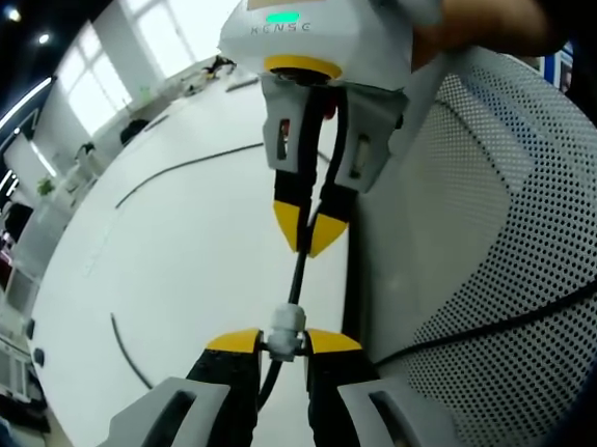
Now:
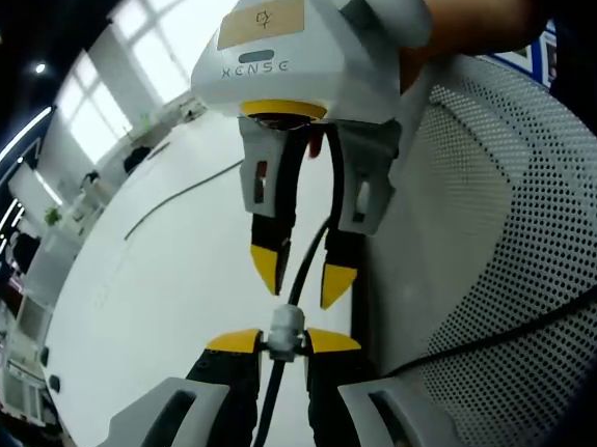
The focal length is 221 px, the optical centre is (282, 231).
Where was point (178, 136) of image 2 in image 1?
[177, 110]
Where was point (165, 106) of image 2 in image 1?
[167, 80]
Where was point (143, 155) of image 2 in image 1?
[141, 126]
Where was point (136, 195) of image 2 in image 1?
[130, 166]
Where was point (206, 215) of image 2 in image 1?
[200, 188]
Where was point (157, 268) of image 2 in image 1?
[146, 239]
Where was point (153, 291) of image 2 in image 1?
[141, 263]
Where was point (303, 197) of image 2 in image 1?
hidden
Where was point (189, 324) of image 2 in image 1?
[175, 297]
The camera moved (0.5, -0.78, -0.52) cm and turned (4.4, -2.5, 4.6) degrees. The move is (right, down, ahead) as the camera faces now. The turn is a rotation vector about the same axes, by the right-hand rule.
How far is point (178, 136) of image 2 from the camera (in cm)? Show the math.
Same point in image 1: (177, 110)
Lens distortion: too large to triangulate
Depth ≈ 112.0 cm
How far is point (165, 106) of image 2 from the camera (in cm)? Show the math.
Same point in image 1: (167, 80)
Lens distortion: too large to triangulate
Depth ≈ 195.8 cm
